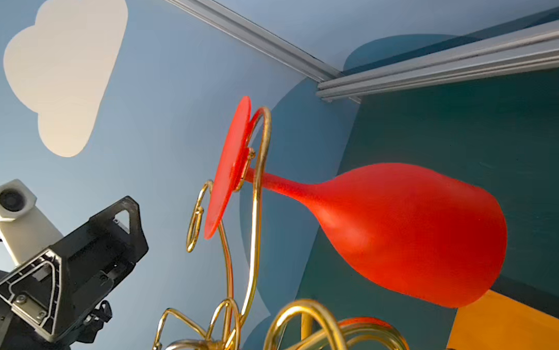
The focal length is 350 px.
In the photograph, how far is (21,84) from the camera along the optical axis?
0.686 m

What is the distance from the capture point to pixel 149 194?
77.0 cm

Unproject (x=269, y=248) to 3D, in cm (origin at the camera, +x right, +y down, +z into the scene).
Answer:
(-2.0, 17.0, 85.6)

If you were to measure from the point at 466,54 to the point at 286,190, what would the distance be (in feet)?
1.222

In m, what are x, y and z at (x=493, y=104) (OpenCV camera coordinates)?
(0.287, -0.087, 0.452)

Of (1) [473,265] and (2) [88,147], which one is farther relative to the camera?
(2) [88,147]

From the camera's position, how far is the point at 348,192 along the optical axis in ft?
0.652

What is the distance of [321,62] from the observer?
812 mm

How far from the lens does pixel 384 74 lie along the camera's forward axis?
23.76 inches

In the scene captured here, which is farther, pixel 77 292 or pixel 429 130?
pixel 429 130

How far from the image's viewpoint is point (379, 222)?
0.628ft

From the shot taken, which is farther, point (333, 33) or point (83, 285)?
point (333, 33)

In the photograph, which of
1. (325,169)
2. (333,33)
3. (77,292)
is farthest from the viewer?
(325,169)

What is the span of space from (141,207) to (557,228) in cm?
72.4

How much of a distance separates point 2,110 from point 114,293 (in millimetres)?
388

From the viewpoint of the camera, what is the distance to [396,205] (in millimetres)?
192

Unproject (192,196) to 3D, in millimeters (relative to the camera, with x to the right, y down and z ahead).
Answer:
(-193, 47, 796)

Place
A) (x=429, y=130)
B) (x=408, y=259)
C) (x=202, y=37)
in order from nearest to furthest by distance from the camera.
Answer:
(x=408, y=259)
(x=429, y=130)
(x=202, y=37)

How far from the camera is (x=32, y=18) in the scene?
0.680 metres

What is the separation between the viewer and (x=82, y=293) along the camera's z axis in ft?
1.143

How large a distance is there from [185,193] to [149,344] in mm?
341

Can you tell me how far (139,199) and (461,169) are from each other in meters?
0.628

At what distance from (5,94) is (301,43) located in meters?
0.566
